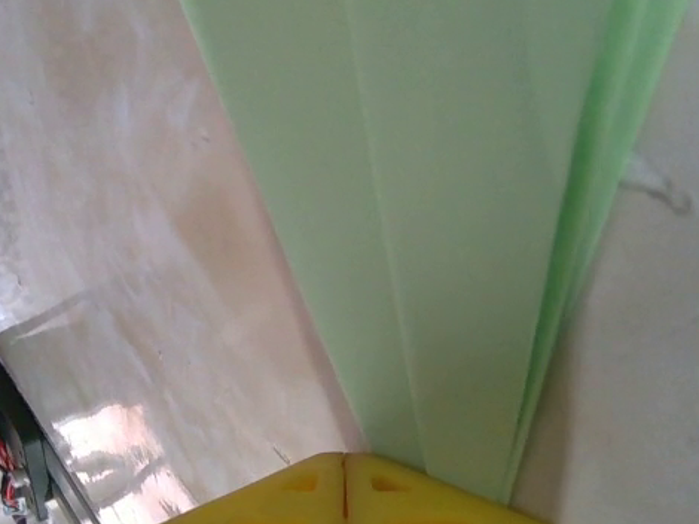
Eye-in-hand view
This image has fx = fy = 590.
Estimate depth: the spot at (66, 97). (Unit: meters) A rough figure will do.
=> I'd estimate 0.16 m.
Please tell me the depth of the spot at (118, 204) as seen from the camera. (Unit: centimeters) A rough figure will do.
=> That's 15 cm.
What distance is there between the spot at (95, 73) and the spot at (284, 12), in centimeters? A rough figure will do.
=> Approximately 7 cm.
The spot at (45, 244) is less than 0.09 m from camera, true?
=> no
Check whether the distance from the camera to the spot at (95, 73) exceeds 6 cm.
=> yes
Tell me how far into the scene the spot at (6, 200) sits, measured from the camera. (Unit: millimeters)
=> Close to 237 mm.
